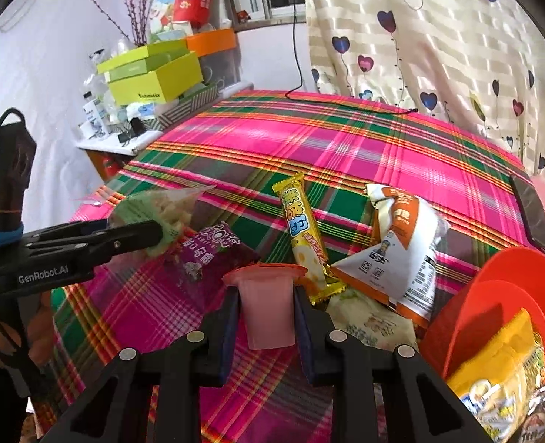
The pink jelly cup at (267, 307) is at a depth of four inches.
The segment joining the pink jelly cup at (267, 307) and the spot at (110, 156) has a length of forty-four inches.
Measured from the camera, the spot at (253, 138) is thirteen inches away.
